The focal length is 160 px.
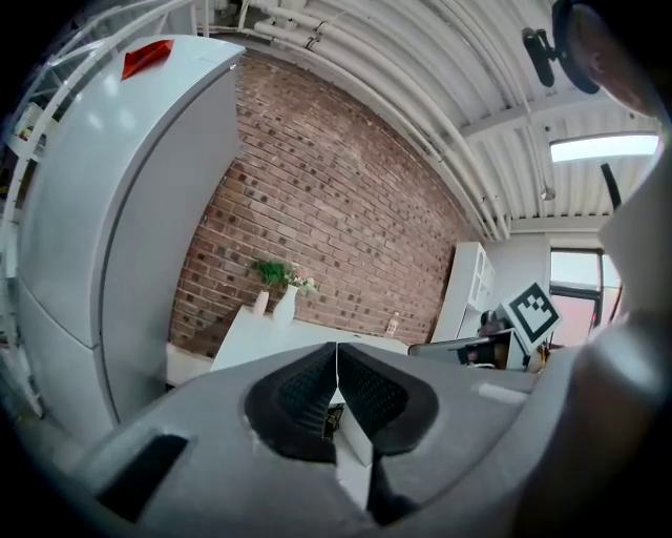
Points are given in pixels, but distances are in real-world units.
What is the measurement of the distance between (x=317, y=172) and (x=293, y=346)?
3.095 ft

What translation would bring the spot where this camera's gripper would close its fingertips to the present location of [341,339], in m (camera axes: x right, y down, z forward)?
(0.037, 0.367, 0.737)

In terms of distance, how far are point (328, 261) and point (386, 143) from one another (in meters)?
1.121

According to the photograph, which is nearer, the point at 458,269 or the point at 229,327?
the point at 229,327

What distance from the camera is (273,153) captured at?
77.3 centimetres

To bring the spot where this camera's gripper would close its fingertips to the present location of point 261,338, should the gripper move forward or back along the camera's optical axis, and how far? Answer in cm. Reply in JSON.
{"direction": "forward", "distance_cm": 42.3}

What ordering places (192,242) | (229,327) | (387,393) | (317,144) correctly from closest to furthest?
(387,393), (192,242), (229,327), (317,144)

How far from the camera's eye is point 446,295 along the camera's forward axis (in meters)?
1.441

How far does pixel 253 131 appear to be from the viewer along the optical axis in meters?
0.707

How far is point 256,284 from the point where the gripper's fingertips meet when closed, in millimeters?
806

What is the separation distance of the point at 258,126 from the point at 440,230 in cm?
178.6

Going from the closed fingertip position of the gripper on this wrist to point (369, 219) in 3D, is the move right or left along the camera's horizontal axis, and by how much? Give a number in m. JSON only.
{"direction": "right", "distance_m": 0.237}

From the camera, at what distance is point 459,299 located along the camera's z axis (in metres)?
1.317

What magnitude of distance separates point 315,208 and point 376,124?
0.989 metres

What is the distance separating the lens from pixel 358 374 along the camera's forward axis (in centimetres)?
8.2

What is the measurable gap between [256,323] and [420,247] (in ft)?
4.502

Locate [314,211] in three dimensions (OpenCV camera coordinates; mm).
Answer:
(-113, -317, 903)

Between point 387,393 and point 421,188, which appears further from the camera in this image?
point 421,188

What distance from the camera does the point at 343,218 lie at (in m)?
0.985

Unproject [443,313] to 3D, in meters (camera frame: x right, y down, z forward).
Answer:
(1.126, 0.495, 1.405)

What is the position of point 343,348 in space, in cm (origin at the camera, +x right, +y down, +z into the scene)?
(0.7, 5.4, 9.7)

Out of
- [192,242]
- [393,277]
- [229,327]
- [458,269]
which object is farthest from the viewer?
[458,269]

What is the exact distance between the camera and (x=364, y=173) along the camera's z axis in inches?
40.62

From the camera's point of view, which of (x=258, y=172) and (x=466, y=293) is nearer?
(x=258, y=172)

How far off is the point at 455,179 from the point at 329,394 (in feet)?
6.809

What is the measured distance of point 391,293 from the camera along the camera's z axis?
1196 mm

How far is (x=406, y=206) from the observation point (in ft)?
4.010
